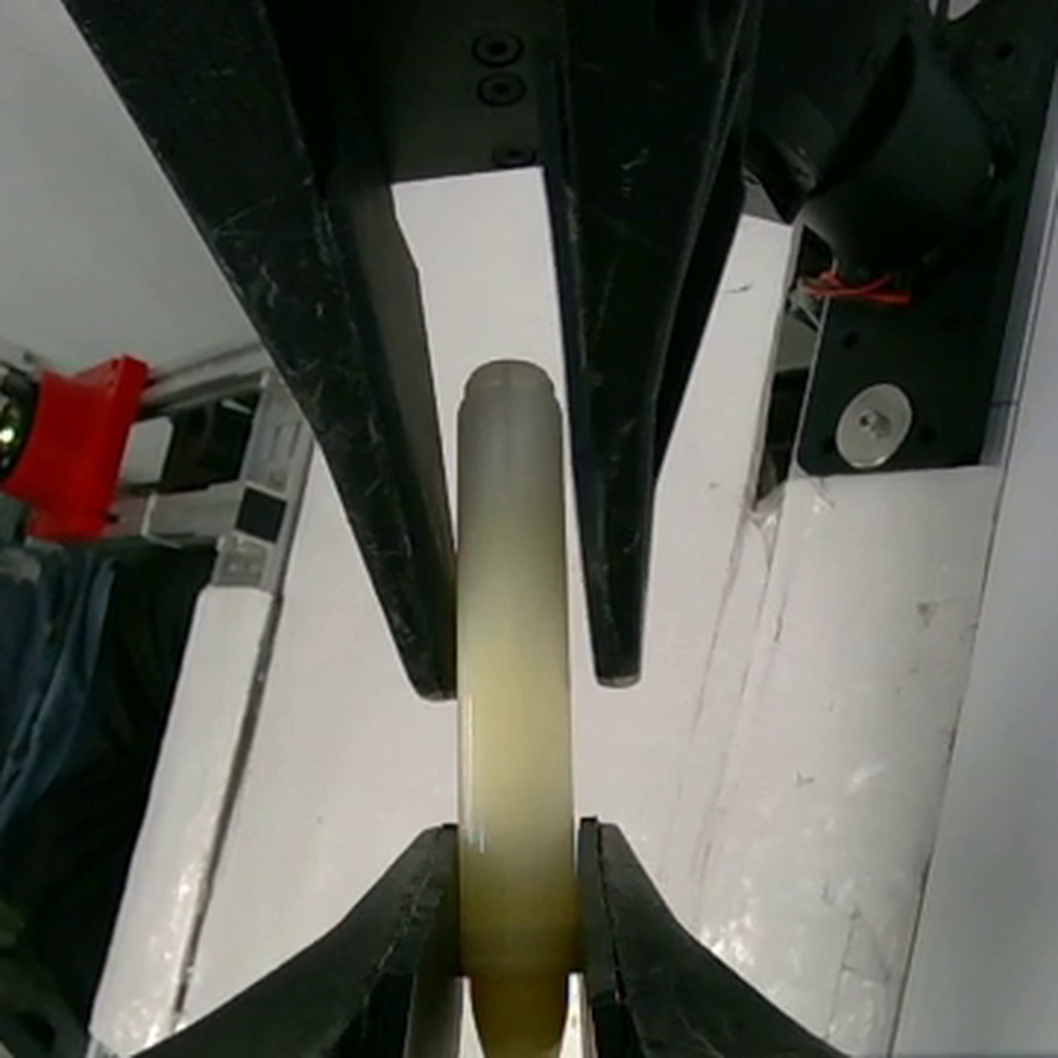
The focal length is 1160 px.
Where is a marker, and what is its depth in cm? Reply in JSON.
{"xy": [511, 485], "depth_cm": 14.3}
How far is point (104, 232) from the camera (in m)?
1.36
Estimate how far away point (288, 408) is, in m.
0.77
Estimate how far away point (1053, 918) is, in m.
0.32
